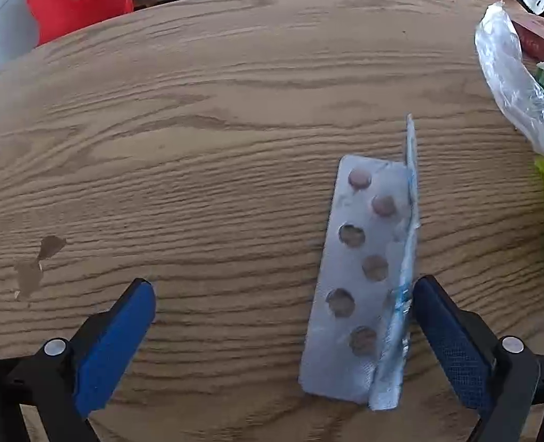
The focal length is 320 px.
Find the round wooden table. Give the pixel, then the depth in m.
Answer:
[176,145], 0.165 m

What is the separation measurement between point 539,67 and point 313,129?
6.87 inches

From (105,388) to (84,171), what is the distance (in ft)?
0.436

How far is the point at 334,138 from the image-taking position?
160mm

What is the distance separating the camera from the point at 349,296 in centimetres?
12.0

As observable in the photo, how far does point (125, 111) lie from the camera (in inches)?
7.25

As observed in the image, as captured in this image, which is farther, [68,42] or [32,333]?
[68,42]

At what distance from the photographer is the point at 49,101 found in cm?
20.4

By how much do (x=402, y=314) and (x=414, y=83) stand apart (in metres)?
0.151

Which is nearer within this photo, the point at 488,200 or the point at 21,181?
the point at 488,200

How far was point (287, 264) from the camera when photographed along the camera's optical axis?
0.424ft

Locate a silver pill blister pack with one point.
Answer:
(362, 279)

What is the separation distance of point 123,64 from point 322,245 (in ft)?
0.694

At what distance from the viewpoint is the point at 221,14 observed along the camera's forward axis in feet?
0.800

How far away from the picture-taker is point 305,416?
0.099 m

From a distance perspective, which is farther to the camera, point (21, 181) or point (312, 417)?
point (21, 181)

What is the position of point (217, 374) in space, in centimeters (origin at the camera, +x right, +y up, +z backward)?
(-2.0, -5.8, -10.9)

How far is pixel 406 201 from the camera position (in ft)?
0.447

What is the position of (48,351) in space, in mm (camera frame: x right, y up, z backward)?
(-60, -37, -66)
